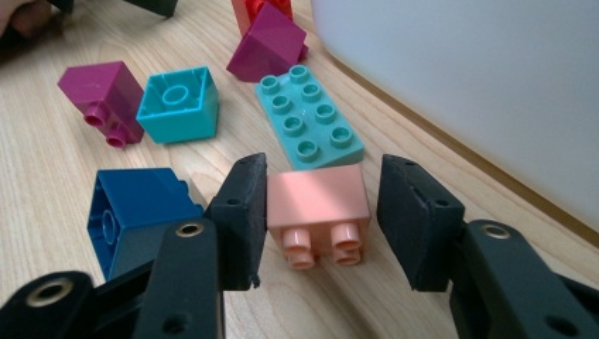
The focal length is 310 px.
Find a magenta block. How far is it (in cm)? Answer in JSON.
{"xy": [105, 96], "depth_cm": 14.2}
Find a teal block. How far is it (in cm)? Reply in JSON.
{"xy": [177, 105], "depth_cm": 14.7}
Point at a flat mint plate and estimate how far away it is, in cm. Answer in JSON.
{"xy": [308, 120], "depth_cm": 14.5}
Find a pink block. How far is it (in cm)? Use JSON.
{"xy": [318, 199], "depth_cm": 8.6}
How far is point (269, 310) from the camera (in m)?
0.109
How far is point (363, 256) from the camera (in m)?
0.115
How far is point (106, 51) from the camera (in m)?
0.223
